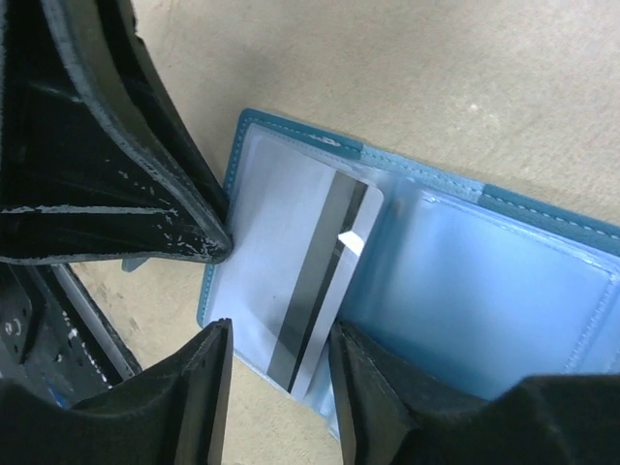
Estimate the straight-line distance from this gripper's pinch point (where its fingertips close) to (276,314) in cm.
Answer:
1.5

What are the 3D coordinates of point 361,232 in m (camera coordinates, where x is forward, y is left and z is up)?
(0.135, -0.016, 0.000)

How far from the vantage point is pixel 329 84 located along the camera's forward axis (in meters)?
0.152

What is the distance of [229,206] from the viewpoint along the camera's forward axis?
0.567ft

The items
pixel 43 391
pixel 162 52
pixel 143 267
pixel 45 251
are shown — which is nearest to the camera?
pixel 45 251

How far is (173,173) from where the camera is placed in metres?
0.130

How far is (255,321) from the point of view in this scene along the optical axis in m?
0.166

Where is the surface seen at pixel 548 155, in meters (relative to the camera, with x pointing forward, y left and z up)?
(0.116, -0.064, 0.021)

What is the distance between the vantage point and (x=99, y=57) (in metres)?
0.096

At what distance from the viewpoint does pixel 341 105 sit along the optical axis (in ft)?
0.492

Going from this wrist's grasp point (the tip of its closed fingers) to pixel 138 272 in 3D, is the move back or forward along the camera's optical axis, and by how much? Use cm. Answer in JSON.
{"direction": "forward", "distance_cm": 8.7}

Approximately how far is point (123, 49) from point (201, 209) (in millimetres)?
55

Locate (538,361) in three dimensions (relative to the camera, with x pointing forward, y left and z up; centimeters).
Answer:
(11.6, -6.2, -3.5)

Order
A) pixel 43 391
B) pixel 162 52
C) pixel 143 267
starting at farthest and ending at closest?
pixel 43 391
pixel 143 267
pixel 162 52

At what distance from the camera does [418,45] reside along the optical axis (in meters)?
0.133

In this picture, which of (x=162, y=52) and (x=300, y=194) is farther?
(x=162, y=52)

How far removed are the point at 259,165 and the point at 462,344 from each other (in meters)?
0.093

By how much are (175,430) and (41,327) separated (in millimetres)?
286

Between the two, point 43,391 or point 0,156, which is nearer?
point 0,156

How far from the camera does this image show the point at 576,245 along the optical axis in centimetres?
11.2

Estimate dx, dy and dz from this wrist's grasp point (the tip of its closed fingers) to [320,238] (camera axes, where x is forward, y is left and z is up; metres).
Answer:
(-0.001, -0.014, 0.035)

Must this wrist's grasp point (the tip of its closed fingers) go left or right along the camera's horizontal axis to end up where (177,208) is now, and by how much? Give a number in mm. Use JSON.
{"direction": "left", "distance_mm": 35}

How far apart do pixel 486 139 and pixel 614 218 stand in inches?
1.49

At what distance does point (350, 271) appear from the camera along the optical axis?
0.139m

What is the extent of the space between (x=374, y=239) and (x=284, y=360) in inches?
2.34

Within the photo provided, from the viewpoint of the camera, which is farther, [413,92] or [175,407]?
[413,92]

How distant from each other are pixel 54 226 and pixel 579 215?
15.6 cm
